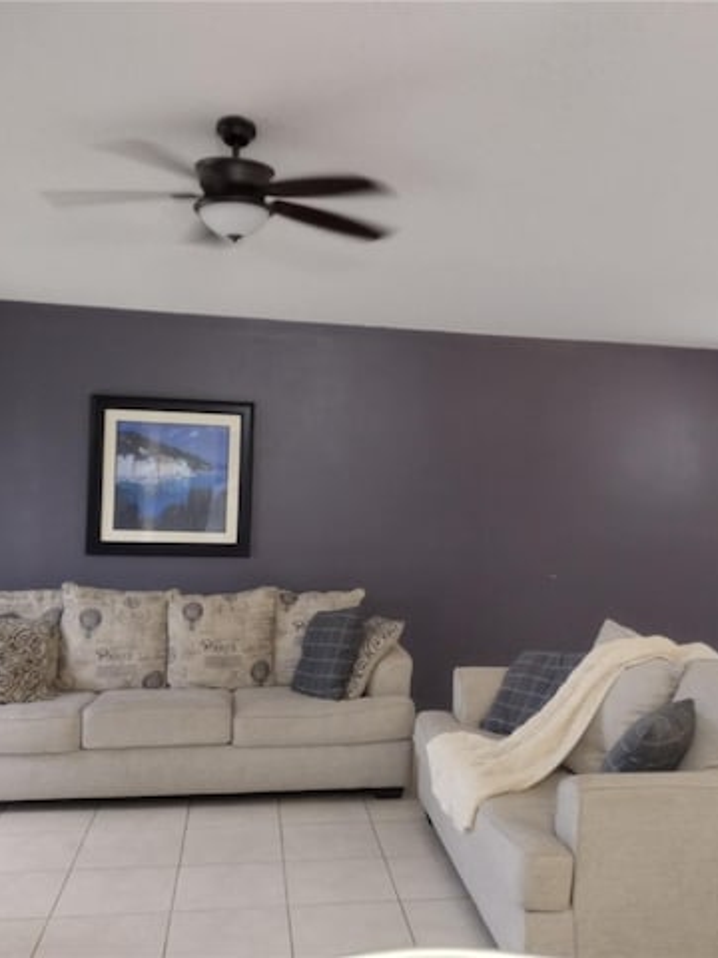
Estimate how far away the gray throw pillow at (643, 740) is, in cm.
252.3
